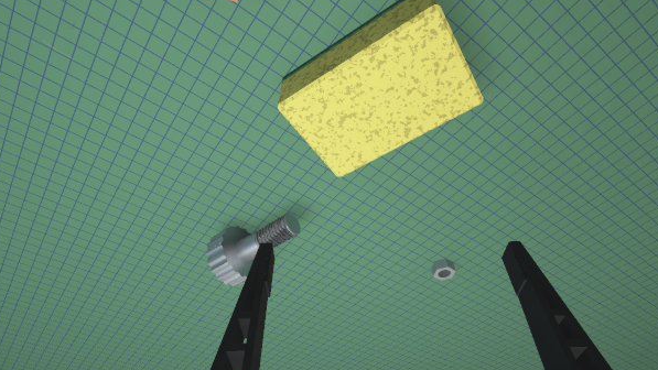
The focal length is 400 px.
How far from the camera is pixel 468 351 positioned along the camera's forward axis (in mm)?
515

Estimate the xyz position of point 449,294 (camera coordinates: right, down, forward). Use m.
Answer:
(0.130, 0.118, 0.430)

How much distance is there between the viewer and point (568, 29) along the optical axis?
24.5 centimetres

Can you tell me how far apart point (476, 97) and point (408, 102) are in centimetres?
4.0

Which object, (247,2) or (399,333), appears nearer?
(247,2)

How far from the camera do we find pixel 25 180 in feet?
1.049

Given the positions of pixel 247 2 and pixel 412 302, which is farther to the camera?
pixel 412 302

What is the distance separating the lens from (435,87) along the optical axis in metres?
0.229

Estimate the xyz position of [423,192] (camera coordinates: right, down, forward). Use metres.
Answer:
(0.079, 0.006, 0.332)

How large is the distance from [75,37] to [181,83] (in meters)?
0.063

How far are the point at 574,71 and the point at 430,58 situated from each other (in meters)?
0.117

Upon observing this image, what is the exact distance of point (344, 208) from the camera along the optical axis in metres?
0.344

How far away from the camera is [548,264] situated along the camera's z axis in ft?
1.306

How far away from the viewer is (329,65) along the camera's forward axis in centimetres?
23.0

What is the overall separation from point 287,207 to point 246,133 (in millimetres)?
78

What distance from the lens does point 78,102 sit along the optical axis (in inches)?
10.87
